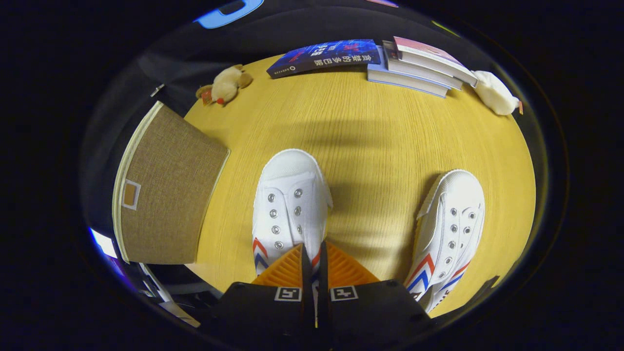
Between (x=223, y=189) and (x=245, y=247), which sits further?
(x=223, y=189)

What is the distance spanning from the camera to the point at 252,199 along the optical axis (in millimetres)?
216

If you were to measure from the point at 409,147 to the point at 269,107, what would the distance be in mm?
265

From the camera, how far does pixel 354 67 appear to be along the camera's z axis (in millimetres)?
266

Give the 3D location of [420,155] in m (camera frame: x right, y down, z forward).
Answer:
(0.133, -0.038, 0.173)

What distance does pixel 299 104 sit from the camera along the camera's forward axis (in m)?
0.258

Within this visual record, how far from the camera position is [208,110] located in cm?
36.0

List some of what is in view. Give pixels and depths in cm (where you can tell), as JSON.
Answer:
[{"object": "tan plush toy", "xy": [225, 84], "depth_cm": 30.0}, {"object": "dark blue book", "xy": [324, 56]}, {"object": "white canvas shoe", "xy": [289, 204], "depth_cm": 14.4}, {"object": "brown fabric storage box", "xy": [167, 190]}, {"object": "wooden table", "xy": [380, 126], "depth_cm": 20.1}, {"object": "white plush toy", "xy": [495, 92]}]

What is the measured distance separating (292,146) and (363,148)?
0.102 m

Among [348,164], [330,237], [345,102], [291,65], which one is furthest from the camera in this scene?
[291,65]

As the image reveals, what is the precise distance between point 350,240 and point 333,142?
0.146m

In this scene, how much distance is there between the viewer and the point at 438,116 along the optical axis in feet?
0.592

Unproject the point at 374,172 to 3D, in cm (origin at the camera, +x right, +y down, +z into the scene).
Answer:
(6.9, -1.3, 18.4)

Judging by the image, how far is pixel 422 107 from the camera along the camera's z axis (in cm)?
19.3

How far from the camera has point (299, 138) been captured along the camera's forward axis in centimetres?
23.0

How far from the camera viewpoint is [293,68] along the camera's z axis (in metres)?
0.275

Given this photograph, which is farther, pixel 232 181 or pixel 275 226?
pixel 232 181

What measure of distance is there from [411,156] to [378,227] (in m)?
0.109
